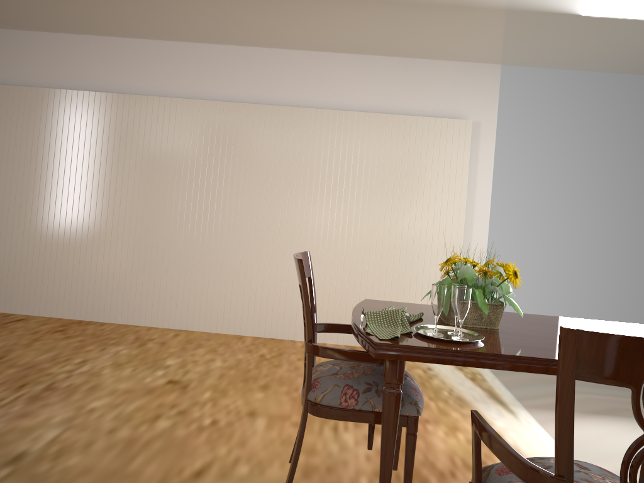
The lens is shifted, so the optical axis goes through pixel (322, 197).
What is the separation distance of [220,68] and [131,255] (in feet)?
5.78

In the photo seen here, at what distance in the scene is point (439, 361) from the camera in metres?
1.46

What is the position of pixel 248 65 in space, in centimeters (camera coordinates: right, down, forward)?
(-64, -114, 478)

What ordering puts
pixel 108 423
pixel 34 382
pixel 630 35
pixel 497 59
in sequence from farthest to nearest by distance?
pixel 497 59, pixel 630 35, pixel 34 382, pixel 108 423

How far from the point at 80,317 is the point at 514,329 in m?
3.99

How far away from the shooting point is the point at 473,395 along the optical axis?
356 centimetres

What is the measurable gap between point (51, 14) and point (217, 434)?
349 centimetres

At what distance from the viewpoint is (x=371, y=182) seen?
464 cm

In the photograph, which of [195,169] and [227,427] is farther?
[195,169]

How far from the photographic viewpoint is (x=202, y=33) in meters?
4.51

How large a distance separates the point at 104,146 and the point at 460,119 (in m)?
3.04

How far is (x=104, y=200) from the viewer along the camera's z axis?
4.73 m

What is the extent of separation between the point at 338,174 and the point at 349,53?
41.1 inches

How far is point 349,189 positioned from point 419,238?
70 centimetres

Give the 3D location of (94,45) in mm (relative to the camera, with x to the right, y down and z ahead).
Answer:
(-1983, -1321, 4848)

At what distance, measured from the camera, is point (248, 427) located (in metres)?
2.75

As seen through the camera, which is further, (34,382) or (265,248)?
(265,248)

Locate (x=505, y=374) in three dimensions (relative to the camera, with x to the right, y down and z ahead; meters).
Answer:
(1.36, 1.32, 4.12)

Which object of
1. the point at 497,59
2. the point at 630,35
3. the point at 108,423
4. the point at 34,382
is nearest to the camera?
the point at 108,423

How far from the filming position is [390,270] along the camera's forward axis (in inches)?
182

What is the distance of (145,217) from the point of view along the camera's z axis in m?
4.71

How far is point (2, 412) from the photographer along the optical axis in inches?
105

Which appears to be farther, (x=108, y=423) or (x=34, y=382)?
(x=34, y=382)
